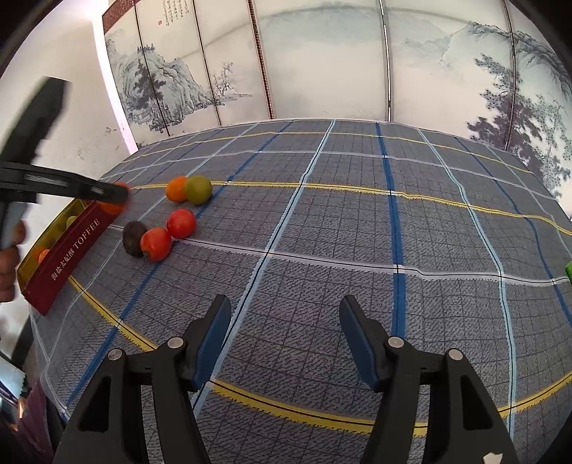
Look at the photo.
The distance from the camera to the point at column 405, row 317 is 12.1 cm.
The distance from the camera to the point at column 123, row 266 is 19.4 cm.
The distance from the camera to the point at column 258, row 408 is 9.6 cm.
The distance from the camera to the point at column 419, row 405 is 7.9 cm.
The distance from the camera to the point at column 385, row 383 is 5.7 cm.
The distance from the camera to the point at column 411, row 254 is 15.5 cm.
